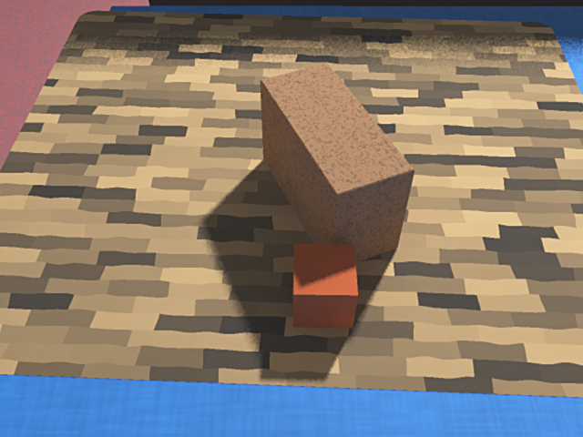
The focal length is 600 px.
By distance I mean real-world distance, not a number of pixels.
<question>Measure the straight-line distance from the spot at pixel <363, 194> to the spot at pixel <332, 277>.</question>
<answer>6 centimetres</answer>
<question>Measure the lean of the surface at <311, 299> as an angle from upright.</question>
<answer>0°</answer>
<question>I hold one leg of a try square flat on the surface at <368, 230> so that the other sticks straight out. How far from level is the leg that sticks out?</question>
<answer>0°</answer>
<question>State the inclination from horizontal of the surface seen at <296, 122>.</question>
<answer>1°</answer>
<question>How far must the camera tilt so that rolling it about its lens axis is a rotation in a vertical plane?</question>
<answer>49°</answer>
